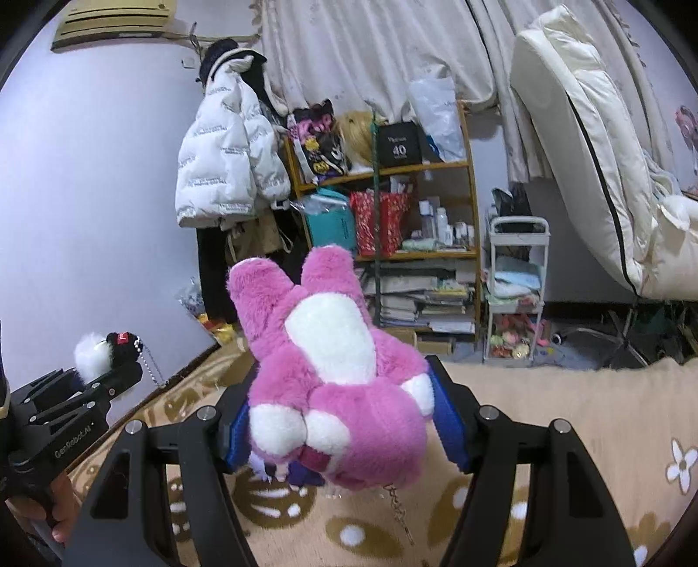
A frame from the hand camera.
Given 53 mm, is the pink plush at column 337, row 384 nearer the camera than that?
No

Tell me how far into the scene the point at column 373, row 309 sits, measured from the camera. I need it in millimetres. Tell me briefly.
The camera is 1153 mm from the point at column 373, row 309.

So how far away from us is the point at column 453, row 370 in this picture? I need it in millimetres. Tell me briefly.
Estimated at 419 mm.

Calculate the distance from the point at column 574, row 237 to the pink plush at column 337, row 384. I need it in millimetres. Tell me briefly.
Roughly 1305 mm.

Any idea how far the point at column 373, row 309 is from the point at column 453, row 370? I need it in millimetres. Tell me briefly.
About 739 mm, straight-line.

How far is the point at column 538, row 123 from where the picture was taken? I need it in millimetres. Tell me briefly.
623 mm or so.

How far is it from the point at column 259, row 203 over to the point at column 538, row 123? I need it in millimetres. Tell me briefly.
Best guess: 1099 mm.

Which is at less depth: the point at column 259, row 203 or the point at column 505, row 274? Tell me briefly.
Closer: the point at column 505, row 274

